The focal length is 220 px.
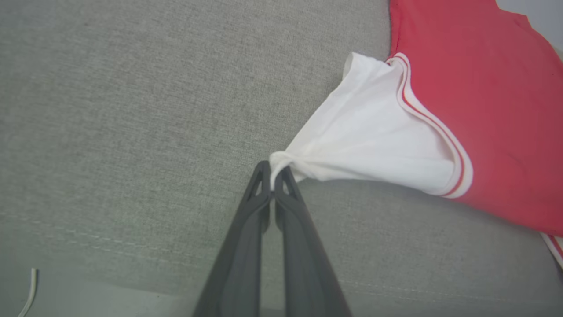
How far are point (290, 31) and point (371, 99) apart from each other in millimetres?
84

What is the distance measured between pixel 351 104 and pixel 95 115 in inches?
6.41

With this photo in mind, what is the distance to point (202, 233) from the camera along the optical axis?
0.412ft

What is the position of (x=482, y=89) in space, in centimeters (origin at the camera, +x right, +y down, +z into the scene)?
(18.8, -5.8, 18.9)

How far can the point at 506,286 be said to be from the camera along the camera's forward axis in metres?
0.162

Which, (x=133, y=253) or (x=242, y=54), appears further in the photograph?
(x=242, y=54)

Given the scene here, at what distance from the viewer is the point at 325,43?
0.578ft

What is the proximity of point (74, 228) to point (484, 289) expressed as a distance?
28.4cm

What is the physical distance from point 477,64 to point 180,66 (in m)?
0.265

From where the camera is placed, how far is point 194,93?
142 millimetres

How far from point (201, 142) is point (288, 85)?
73mm

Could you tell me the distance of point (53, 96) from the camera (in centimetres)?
12.6

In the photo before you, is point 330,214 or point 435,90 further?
point 435,90

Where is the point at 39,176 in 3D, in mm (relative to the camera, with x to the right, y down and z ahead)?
(-136, 14, 116)

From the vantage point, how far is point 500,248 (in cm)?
16.7

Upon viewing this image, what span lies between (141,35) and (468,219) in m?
0.280

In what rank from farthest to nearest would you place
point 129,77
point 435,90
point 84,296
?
point 435,90
point 129,77
point 84,296

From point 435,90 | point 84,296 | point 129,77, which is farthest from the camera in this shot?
point 435,90

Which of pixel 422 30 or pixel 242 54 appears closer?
pixel 242 54

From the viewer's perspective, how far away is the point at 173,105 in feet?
0.454

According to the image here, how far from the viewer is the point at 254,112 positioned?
14.7 centimetres

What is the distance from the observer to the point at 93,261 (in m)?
0.113

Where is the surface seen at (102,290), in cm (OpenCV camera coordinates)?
(-9.4, 7.4, 11.0)
